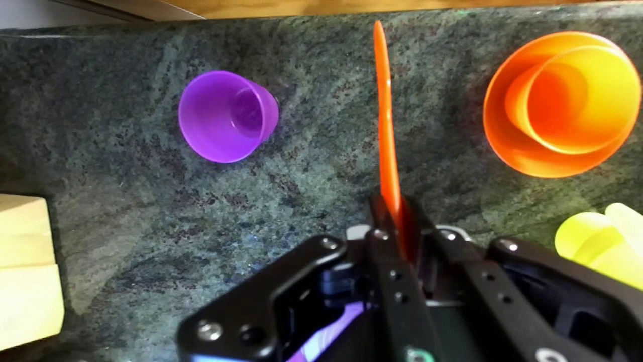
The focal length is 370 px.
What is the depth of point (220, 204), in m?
0.42
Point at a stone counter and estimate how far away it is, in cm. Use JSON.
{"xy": [326, 101], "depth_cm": 38.0}
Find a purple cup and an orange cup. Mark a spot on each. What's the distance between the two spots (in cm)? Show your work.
Purple cup: pixel (216, 115), depth ≈ 36.9 cm
Orange cup: pixel (577, 101), depth ≈ 33.5 cm
Gap across the image ≈ 33.8 cm
Depth gap = 36.9 - 33.5 = 3.4 cm
Total distance = √(gap across the image² + depth gap²) = √(33.8² + 3.4²) = 34.0 cm
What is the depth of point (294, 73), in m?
0.38
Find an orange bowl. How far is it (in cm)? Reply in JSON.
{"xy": [517, 151], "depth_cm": 35.5}
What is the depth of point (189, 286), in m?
0.46
